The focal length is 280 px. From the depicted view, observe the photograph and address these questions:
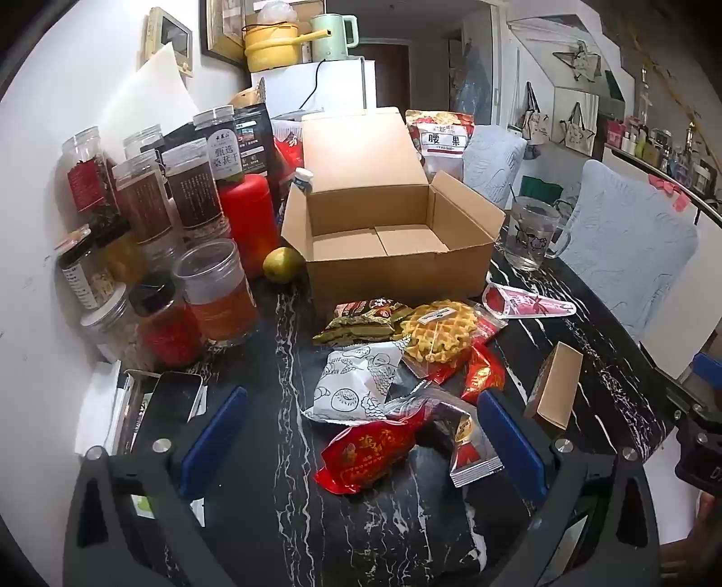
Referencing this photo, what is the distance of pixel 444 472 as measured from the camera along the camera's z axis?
201 mm

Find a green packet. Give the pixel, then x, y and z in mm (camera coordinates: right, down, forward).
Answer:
(357, 328), at (-2, 22, 274)

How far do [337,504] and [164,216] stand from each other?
1.136ft

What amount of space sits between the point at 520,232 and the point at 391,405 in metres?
0.34

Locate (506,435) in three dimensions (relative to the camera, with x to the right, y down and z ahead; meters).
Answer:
(0.051, 0.045, 0.079)

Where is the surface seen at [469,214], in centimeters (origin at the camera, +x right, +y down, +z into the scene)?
(16.0, -13.3, 36.8)

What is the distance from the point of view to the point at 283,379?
284mm

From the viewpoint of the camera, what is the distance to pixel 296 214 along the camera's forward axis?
1.177ft

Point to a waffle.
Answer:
(440, 332)

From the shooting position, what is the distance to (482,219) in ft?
1.11

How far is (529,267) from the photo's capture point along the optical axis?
0.41m

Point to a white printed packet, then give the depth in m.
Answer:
[357, 384], 0.214 m

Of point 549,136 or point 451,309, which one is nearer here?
point 451,309

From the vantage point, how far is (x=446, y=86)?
235.3cm

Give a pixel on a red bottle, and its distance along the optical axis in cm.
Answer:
(251, 217), 36.1 cm

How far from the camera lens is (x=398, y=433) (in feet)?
0.58

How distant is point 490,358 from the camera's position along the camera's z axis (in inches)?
10.13

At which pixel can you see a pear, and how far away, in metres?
(282, 264), 0.380 metres

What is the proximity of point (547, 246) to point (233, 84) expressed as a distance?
121.8 centimetres

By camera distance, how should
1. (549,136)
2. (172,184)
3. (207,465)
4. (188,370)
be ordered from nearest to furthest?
(207,465), (172,184), (188,370), (549,136)

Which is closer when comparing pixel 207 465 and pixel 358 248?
pixel 207 465

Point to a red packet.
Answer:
(366, 452)

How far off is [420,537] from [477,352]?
0.598 ft
